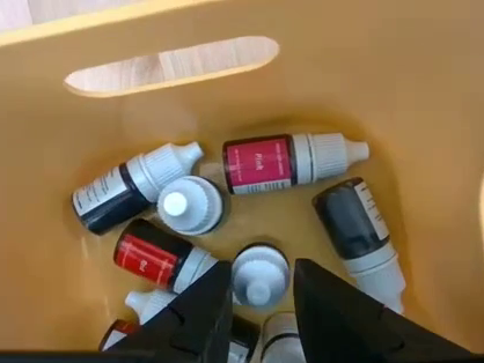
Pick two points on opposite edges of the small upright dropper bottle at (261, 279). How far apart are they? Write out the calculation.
True size: about 2.0 cm
Endpoints: (261, 244), (261, 309)
Size in the image = 309 - 244 = 65 px
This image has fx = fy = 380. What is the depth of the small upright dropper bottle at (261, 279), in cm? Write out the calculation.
Distance = focal length * true size / size in the image = 380 * 2.0 / 65 = 11.7 cm
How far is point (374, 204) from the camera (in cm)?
12.4
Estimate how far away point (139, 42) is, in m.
0.07
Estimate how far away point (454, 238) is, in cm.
9.5
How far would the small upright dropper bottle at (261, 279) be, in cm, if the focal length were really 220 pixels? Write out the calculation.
Distance = focal length * true size / size in the image = 220 * 2.0 / 65 = 6.8 cm
